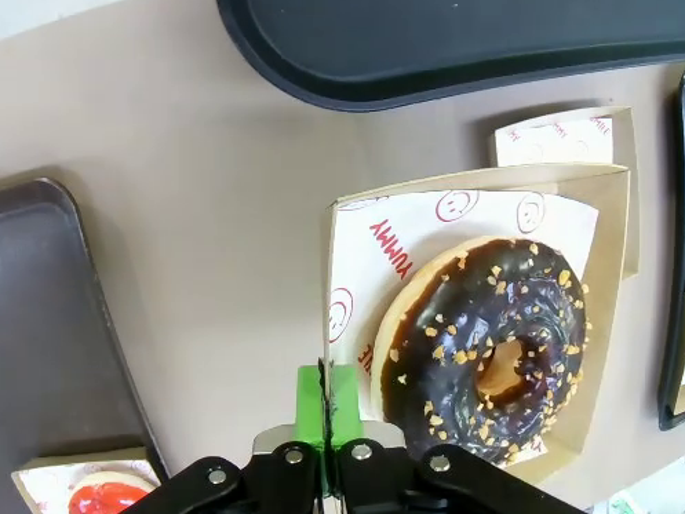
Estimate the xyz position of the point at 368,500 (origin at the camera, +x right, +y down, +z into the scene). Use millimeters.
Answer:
(5, 47, 88)

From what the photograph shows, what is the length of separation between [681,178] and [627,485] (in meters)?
0.38

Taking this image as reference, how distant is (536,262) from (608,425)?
42.8cm

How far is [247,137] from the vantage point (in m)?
0.32

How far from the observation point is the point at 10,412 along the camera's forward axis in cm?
34.1

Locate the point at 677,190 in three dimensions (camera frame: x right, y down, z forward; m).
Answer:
(0.315, -0.059, 0.392)

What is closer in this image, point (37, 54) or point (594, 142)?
point (37, 54)

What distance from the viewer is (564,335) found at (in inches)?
6.21

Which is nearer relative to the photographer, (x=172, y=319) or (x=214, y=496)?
(x=214, y=496)

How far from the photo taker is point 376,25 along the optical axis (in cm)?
31.6

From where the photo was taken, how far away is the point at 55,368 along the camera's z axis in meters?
0.34

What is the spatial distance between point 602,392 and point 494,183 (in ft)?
1.32

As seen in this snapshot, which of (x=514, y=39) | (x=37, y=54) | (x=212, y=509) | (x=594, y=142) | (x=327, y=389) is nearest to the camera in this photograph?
(x=212, y=509)

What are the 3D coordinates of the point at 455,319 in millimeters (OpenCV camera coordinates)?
(32, 17, 137)

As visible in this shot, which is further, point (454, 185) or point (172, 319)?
point (172, 319)

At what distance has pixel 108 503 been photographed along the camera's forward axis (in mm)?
341

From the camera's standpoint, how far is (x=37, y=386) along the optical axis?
13.38 inches

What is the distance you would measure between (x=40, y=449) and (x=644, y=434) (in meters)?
0.63

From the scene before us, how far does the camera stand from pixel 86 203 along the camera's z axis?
0.32 meters

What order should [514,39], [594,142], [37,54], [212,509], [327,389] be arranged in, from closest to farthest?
[212,509] < [327,389] < [37,54] < [514,39] < [594,142]

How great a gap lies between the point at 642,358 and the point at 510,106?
303 mm

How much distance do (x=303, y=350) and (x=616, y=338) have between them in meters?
0.30

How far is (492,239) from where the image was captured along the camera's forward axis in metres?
0.15
